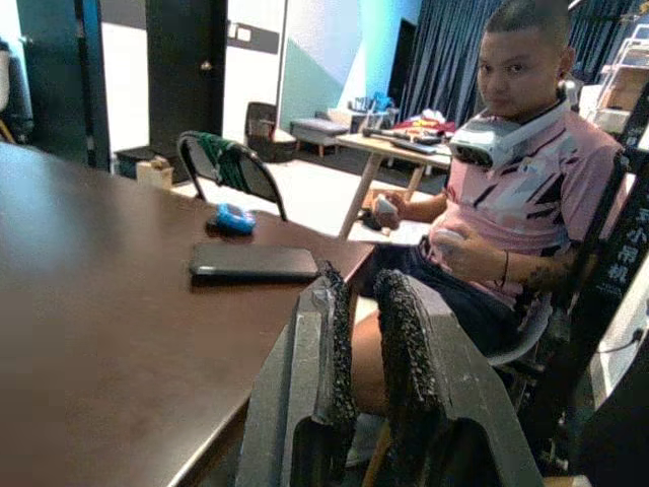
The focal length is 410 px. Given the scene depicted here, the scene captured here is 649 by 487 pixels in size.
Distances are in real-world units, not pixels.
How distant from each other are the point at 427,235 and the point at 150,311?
76.5 centimetres

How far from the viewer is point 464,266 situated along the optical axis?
80.1 cm

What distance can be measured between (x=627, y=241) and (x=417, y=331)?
0.772 meters

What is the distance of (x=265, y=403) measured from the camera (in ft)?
0.229

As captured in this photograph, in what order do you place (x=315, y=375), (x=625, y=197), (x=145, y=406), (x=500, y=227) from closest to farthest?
(x=315, y=375) < (x=145, y=406) < (x=625, y=197) < (x=500, y=227)

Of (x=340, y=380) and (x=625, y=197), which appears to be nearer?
(x=340, y=380)

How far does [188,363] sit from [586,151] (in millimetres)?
789

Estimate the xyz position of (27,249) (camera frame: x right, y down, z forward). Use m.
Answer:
(-0.357, 0.013, 0.500)

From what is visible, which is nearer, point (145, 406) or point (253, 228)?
point (145, 406)

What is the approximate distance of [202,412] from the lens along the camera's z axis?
0.303m

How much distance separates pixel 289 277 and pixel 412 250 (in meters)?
0.609

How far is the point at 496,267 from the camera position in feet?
2.605

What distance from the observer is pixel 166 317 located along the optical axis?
40.6cm

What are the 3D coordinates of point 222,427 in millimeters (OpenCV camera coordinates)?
(-72, 134, 294)

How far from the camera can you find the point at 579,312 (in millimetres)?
737

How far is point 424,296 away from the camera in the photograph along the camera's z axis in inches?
3.63

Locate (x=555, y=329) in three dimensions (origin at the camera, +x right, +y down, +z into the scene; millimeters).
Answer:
(383, 150, 685)

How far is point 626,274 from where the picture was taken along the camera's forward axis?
691 mm

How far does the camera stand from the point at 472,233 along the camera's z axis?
32.24 inches

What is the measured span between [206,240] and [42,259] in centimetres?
19.3

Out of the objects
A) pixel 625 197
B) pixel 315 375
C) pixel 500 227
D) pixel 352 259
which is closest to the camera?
pixel 315 375

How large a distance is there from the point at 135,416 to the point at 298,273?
249 mm

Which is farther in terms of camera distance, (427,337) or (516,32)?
(516,32)
